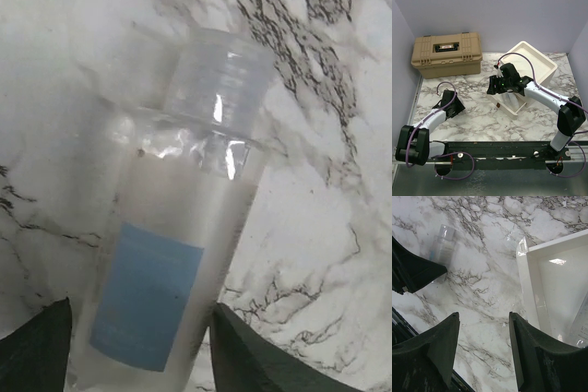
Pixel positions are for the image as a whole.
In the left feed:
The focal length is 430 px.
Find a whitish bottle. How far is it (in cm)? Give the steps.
Pixel: (167, 241)
Edges: (112, 215), (235, 247)
Span in the image = √((235 - 112)² + (247 - 215)²) = 127 px
Physical span ≈ 3.8 cm
Depth = focal length · physical span / span in the image = 430 · 3.8 / 127 = 12.9 cm
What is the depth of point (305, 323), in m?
0.20
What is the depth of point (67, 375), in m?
0.14
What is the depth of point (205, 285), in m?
0.12
